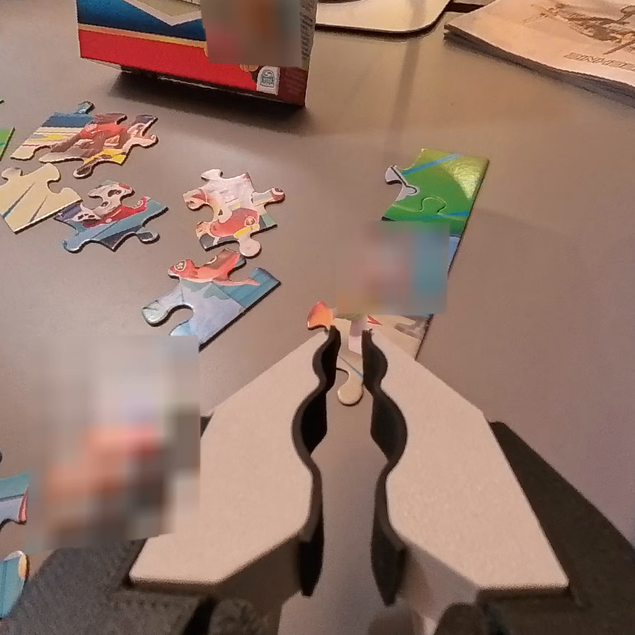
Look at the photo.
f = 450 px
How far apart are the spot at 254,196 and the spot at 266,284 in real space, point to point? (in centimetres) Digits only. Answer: 7.6
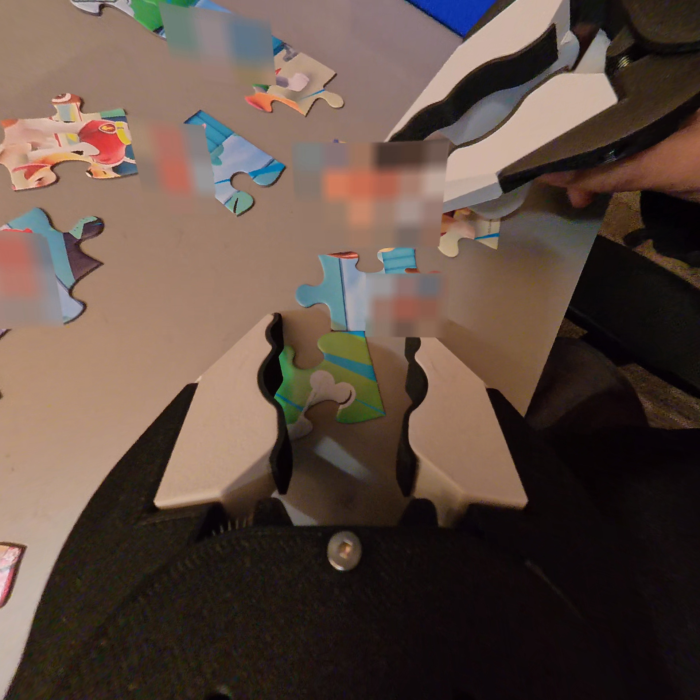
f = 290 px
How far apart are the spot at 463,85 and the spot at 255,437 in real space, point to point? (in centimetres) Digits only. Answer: 17.9
